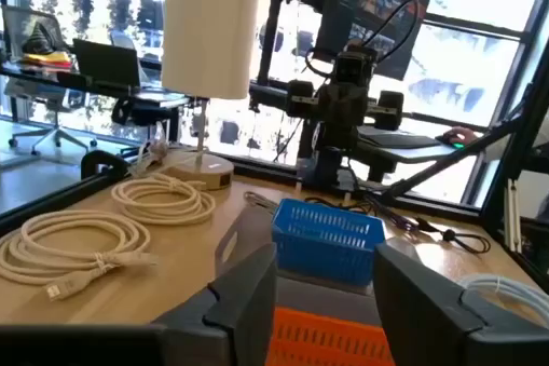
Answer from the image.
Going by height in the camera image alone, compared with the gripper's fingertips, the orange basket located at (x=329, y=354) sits lower.
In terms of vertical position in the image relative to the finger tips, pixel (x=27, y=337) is further down.
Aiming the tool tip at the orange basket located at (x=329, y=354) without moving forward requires 1.9 cm to the right and 14.9 cm down.
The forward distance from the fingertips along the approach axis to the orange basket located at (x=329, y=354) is 11.3 cm.
